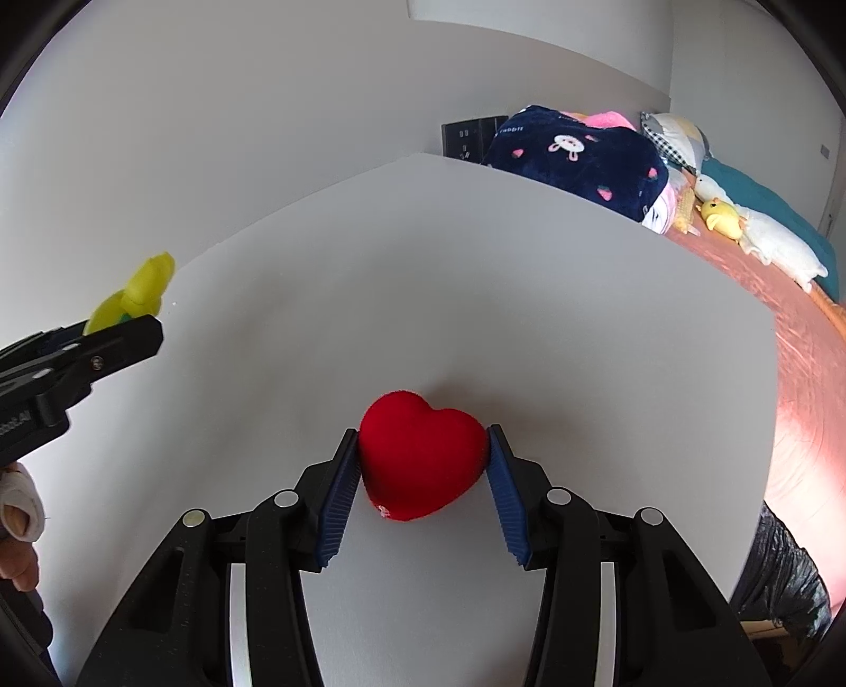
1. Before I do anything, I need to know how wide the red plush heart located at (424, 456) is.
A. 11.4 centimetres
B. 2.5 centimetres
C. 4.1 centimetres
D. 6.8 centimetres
C. 4.1 centimetres
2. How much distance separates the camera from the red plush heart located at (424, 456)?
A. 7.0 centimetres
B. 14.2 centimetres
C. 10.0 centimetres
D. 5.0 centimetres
C. 10.0 centimetres
